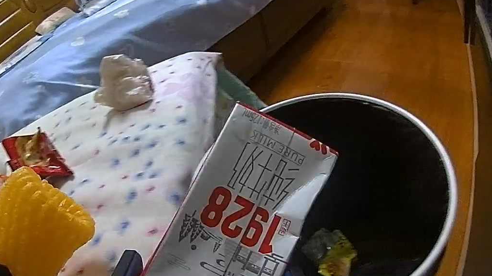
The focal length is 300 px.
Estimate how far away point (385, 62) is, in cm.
99.3
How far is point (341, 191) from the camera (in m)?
0.297
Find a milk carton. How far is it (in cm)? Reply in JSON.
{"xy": [238, 220], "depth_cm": 9.1}
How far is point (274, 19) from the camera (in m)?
1.100
